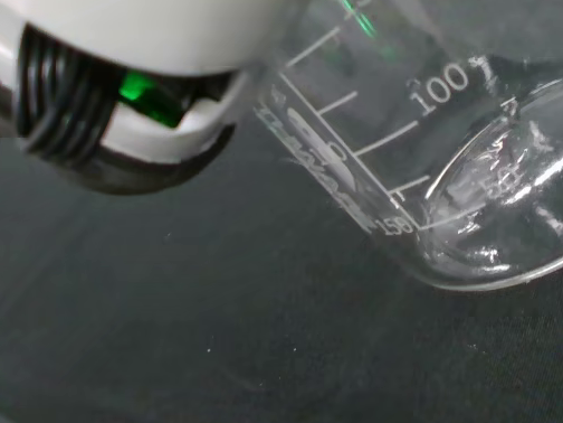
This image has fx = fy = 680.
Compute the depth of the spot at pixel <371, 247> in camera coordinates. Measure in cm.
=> 25.8
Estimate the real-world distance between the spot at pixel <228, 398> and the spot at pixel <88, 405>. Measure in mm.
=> 73
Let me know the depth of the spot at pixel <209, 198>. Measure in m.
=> 0.354
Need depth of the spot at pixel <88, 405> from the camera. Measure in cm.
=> 27.9
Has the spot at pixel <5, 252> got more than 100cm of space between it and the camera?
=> No.
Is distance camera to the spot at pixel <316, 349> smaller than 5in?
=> No.
